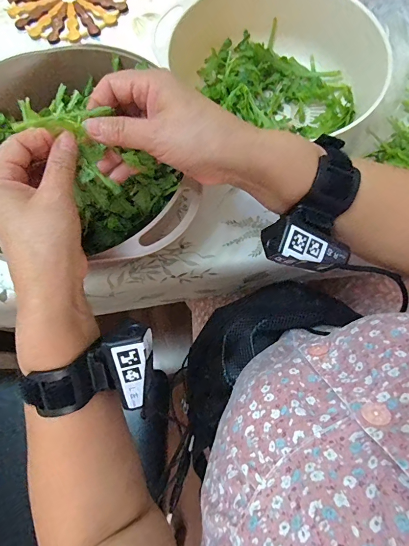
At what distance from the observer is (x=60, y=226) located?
22.2 centimetres

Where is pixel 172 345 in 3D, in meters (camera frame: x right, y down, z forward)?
(-0.104, 0.233, 1.099)

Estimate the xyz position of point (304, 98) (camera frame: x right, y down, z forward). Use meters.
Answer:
(0.134, -0.234, 0.443)

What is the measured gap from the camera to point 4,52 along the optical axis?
1.613ft

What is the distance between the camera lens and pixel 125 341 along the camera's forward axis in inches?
9.58

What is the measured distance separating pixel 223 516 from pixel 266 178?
232 mm

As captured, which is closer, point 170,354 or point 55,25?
point 55,25

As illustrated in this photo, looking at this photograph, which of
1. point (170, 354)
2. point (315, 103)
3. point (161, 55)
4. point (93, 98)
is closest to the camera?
point (93, 98)

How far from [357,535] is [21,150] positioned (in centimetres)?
30.3

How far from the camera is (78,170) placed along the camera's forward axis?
26.2cm

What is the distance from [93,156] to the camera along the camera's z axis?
0.875 ft

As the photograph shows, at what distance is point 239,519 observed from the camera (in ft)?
0.683

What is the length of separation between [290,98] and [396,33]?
0.154 m

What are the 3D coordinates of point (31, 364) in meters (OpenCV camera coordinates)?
(-0.119, 0.062, 0.234)

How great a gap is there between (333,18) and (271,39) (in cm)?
8.2

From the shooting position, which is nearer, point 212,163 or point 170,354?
point 212,163

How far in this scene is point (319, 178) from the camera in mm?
254

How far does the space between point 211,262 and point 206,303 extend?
212 millimetres

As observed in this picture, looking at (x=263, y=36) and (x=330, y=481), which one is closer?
(x=330, y=481)

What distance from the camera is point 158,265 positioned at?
15.41 inches

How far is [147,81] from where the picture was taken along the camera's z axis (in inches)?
9.36

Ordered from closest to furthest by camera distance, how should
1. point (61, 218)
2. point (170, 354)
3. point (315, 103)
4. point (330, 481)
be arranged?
point (330, 481)
point (61, 218)
point (315, 103)
point (170, 354)

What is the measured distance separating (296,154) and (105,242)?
189 millimetres
